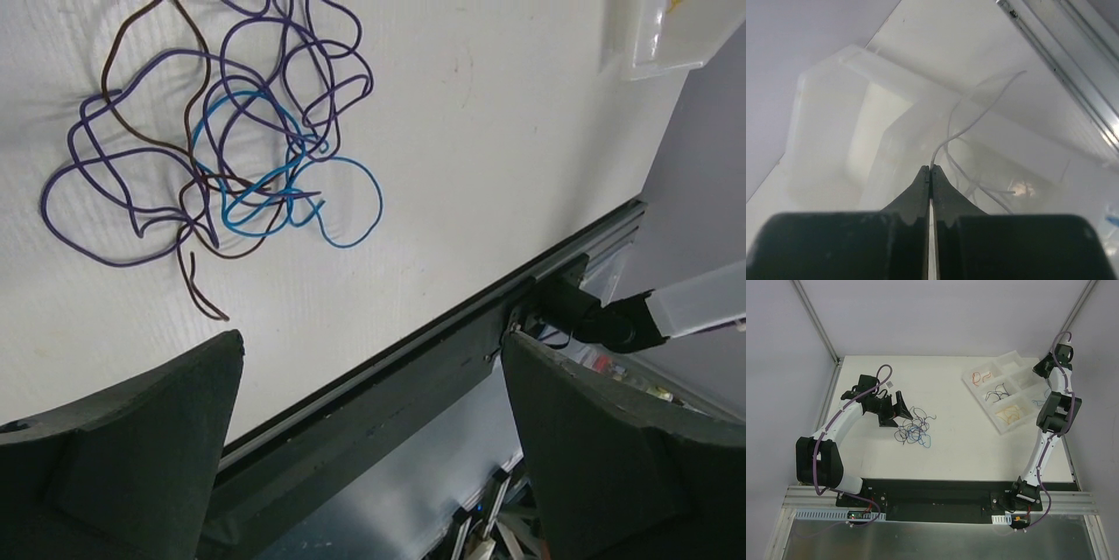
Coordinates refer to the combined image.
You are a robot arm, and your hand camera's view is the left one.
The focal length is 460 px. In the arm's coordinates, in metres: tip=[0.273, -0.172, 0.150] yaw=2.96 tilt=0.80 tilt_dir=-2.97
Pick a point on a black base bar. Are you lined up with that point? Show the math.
Black base bar: at (443, 362)
Spot straight below the gripper: (191, 209)
Gap right in the image ≈ 0.225 m
Gap up in the image ≈ -0.265 m
Image right, in the arm's axes = (cos(yaw), sin(yaw)) = (cos(2.96), sin(2.96)) = (-0.984, 0.181)
Image up, in the arm's axes = (-sin(yaw), cos(yaw)) = (-0.181, -0.984)
Move = gap right × image right + gap up × image up = 0.225 × (-0.984, 0.181) + (-0.265) × (-0.181, -0.984) = (-0.173, 0.301) m
New position = tip + move = (0.273, -0.172) + (-0.173, 0.301) = (0.100, 0.129) m
Length of the move = √((-0.173)² + 0.301²) = 0.347 m
Lined up (within 0.02 m)? 0.347 ≥ 0.02, so no
